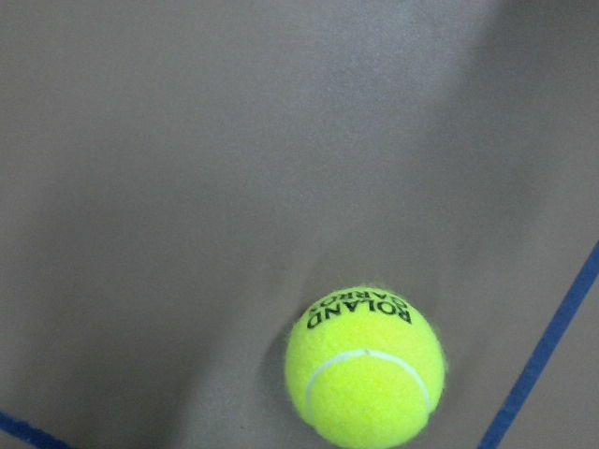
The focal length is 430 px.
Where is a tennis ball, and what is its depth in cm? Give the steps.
Position in the image: (365, 362)
Edges: (284, 367), (445, 367)
Span in the image = 445 - 284 = 161 px
Real span ≈ 6.7 cm
Distance from the camera = focal length * real span / span in the image = 430 * 6.7 / 161 = 17.9 cm
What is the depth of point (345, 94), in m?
0.22
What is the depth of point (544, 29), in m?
0.23
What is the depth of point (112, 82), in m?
0.21
